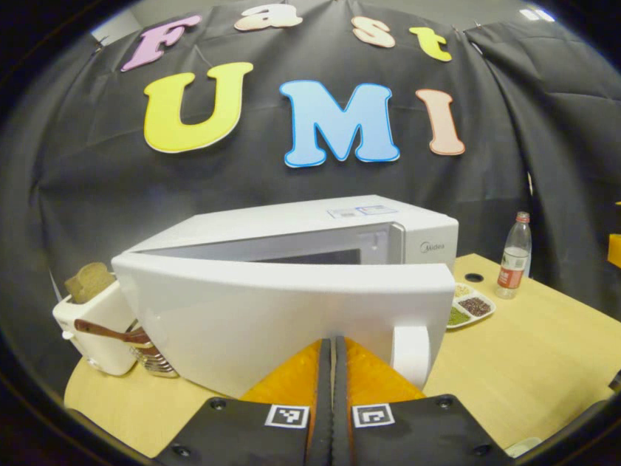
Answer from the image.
Q1. Quick one: depth of the white handle at (411, 351)? Tell me briefly.
A1. The z-distance from the camera to the white handle at (411, 351) is 11 centimetres.

Q2. Quick one: depth of the white microwave at (332, 227)? Tell me briefly.
A2. The z-distance from the camera to the white microwave at (332, 227) is 27 centimetres.

Q3. Quick one: depth of the utensil holder at (156, 360)? Tell me briefly.
A3. The z-distance from the camera to the utensil holder at (156, 360) is 29 centimetres.

Q4. Quick one: depth of the spot at (433, 222)? Tell me briefly.
A4. The z-distance from the camera to the spot at (433, 222) is 25 centimetres.

